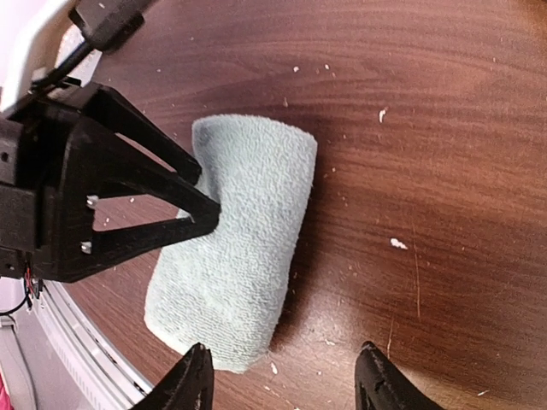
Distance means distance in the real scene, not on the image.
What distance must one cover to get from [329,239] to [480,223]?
7.9 centimetres

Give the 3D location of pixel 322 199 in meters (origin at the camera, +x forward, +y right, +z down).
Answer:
(0.156, 0.024, -0.002)

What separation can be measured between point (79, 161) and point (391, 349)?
0.16 meters

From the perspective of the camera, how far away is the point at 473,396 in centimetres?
10.1

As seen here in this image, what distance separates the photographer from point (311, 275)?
0.506ft

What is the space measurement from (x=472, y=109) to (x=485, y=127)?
1.2 centimetres

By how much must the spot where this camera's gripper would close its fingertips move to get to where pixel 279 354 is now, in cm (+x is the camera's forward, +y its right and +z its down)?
(6.4, -0.1, 3.5)

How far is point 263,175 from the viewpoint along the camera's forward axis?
136 millimetres

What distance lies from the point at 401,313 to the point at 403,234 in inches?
1.57

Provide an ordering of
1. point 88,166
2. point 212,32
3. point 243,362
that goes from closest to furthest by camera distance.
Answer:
point 88,166 < point 243,362 < point 212,32

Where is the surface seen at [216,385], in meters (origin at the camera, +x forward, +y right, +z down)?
(0.176, -0.044, 0.130)

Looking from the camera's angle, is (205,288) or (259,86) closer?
(205,288)

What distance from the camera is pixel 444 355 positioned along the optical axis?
11.3 cm

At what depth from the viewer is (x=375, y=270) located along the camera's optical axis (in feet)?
0.45

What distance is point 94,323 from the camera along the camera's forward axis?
0.872 feet

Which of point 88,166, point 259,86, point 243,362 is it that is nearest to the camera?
point 88,166

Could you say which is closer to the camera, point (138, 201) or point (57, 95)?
point (57, 95)

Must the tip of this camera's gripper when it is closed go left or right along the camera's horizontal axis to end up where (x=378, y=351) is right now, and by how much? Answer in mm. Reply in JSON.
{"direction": "right", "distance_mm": 30}

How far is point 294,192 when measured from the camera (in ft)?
0.45

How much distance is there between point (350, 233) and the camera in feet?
0.48

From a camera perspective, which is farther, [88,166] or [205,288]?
[205,288]

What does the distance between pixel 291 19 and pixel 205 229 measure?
0.528ft

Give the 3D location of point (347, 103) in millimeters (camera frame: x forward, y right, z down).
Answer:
(156, 40, -57)

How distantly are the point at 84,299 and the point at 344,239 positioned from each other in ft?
1.03

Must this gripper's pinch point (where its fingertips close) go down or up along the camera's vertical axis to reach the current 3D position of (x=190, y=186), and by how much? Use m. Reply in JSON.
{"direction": "up", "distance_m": 0.062}

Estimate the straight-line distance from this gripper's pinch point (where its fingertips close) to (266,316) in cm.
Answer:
4.2

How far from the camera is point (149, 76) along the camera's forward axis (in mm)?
262
